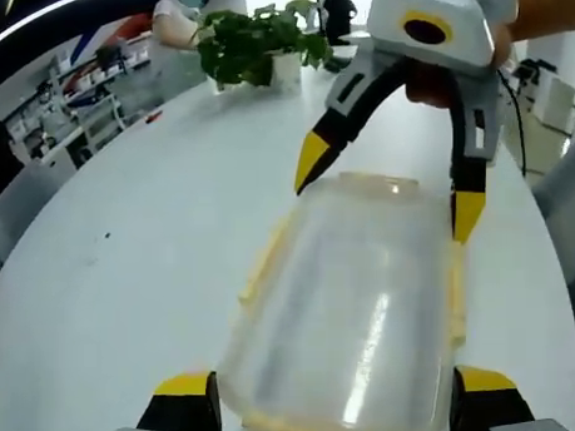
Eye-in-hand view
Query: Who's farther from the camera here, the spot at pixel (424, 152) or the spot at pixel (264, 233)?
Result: the spot at pixel (424, 152)
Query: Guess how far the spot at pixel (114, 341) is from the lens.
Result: approximately 21.0cm
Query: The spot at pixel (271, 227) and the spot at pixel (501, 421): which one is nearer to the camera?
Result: the spot at pixel (501, 421)
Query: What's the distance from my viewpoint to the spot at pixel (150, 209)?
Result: approximately 36.9cm
